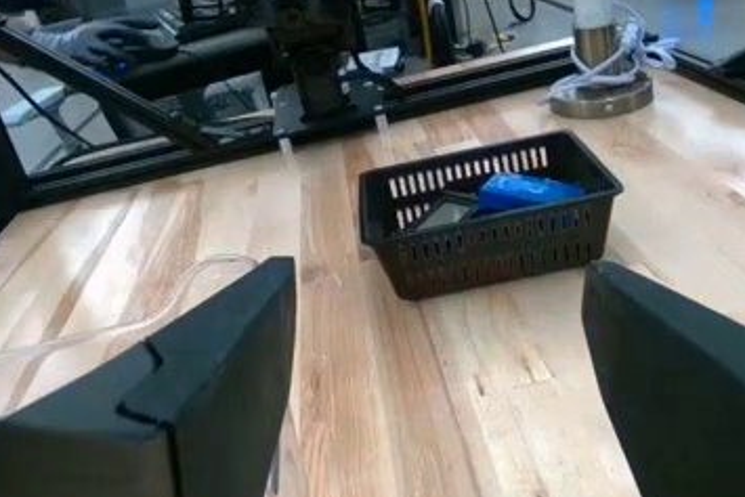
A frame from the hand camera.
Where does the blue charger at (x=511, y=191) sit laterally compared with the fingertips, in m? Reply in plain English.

0.074 m to the right to line up with the blue charger at (x=511, y=191).

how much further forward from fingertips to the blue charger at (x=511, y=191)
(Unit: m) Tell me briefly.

About 0.311 m.

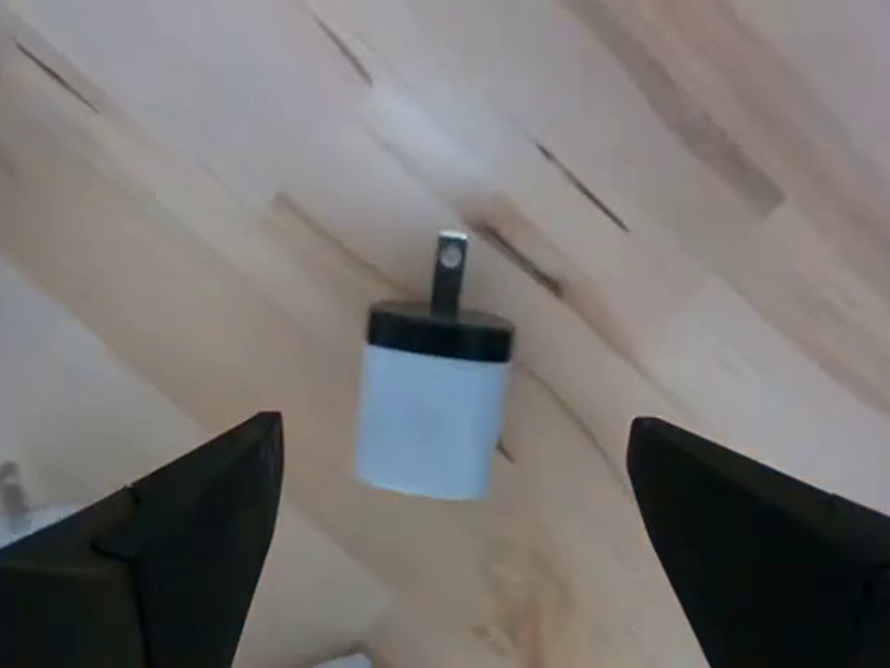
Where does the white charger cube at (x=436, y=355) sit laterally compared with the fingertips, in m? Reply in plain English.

0.004 m to the left to line up with the white charger cube at (x=436, y=355).

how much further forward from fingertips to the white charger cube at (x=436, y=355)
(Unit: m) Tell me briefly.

About 0.012 m.

